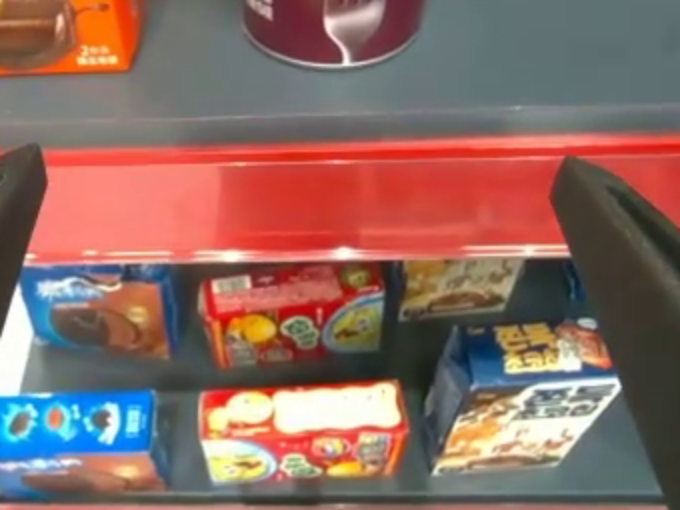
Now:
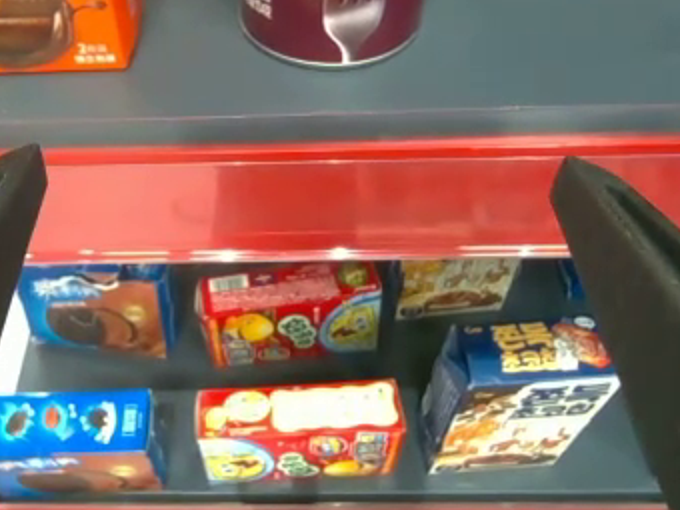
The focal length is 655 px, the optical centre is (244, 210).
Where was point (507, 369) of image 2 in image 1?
[509, 369]
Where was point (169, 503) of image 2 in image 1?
[171, 503]
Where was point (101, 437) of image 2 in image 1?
[104, 437]
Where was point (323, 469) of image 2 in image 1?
[325, 470]
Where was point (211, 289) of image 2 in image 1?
[213, 290]
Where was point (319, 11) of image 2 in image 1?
[319, 12]
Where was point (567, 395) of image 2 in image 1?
[570, 395]
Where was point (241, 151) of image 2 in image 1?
[243, 151]
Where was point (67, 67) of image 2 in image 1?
[69, 68]
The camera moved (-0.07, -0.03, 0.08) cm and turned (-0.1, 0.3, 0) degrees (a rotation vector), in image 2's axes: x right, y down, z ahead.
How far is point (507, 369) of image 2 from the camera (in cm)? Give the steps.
Same point in image 1: (509, 369)
Lens distortion: small
With the camera's turn undone = (509, 369) rotated by (0.1, -0.3, 0) degrees = (505, 367)
Parallax in x = 505 − 507 = -2 px, too small to triangulate
Estimated depth ≈ 41.6 cm
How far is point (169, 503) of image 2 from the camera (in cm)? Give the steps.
Same point in image 1: (171, 503)
Lens distortion: small
With the camera's turn undone = (171, 503) rotated by (0.1, -0.3, 0) degrees = (168, 502)
Parallax in x = 168 − 169 = -1 px, too small to triangulate
Estimated depth ≈ 50.8 cm
